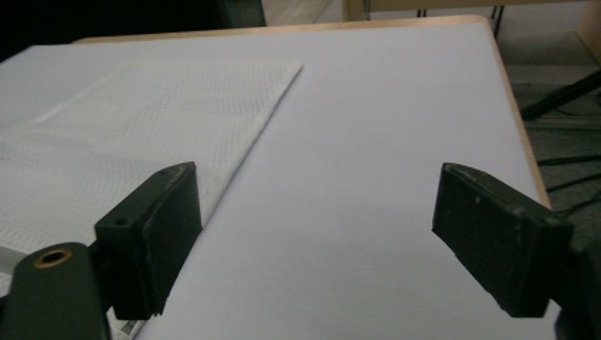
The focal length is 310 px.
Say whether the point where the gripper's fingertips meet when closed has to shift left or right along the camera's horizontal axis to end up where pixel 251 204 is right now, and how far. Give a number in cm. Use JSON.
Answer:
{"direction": "left", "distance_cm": 4.4}

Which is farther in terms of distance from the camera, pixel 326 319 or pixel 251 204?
pixel 251 204

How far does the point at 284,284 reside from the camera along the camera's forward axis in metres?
0.17

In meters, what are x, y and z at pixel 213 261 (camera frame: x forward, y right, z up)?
(0.197, -0.055, -0.059)

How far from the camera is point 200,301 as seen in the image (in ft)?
0.59

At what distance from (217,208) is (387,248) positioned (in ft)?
0.41

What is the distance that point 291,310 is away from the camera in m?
0.16

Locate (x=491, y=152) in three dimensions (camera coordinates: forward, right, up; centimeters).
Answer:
(21.1, 13.2, 1.2)

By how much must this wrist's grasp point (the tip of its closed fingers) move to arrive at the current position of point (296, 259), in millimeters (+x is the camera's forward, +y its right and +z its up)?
(73, -11, -48)

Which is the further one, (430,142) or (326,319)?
(430,142)

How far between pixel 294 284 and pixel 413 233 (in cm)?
7.6

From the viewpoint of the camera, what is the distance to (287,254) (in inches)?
7.44

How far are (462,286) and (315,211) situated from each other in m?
0.10

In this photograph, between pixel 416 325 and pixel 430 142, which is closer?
pixel 416 325

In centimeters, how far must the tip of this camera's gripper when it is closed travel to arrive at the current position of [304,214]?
10.0

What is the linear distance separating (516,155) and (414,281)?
0.12 metres

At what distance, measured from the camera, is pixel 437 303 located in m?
0.15

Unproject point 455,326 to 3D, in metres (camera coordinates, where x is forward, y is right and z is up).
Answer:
(0.143, 0.073, -0.073)

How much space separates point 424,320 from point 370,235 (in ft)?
0.18

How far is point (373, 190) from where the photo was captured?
0.21 metres

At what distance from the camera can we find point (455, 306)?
0.486 ft

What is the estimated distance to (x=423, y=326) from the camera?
0.15 m

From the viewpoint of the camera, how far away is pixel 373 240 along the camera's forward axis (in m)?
0.18
